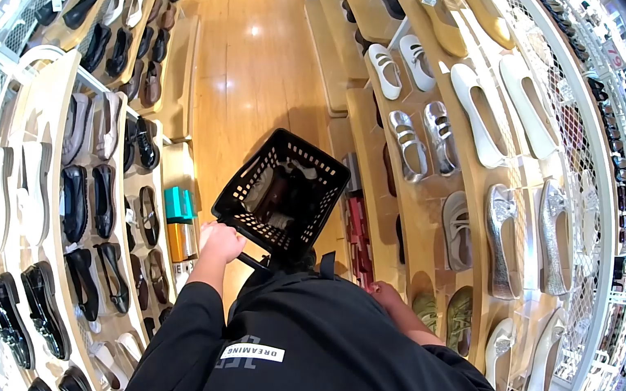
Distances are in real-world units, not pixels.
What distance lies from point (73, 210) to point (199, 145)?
986 mm

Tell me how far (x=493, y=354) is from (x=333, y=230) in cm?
118.4

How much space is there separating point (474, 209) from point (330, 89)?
4.070 ft

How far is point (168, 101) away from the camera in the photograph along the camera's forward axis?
1.329 m

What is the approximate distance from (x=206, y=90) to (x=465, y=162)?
5.157ft

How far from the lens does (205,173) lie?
4.726 feet

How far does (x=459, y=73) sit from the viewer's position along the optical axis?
1.371ft

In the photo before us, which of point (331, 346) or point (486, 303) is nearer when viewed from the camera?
point (331, 346)

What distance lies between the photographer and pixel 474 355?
1.282ft

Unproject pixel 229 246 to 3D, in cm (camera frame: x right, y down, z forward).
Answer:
(-20.4, 12.3, 58.1)

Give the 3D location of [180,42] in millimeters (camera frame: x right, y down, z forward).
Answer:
(-916, -1127, 1377)

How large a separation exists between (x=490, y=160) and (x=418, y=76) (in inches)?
15.82

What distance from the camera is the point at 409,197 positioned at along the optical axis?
0.750 meters

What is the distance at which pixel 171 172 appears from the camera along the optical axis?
1.269 meters

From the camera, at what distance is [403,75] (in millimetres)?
739

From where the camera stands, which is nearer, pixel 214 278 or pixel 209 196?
pixel 214 278

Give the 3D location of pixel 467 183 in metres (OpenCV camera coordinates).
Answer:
(0.321, -0.030, 0.451)

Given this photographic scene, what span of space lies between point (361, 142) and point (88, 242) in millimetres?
1151

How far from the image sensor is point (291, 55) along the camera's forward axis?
61.14 inches

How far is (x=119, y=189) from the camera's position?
2.108ft

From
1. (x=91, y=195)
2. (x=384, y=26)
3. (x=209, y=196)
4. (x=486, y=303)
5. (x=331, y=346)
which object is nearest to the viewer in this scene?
(x=331, y=346)

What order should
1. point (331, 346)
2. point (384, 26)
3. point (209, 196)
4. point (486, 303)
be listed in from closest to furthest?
point (331, 346) → point (486, 303) → point (384, 26) → point (209, 196)

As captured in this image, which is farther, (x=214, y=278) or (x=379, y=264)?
(x=379, y=264)
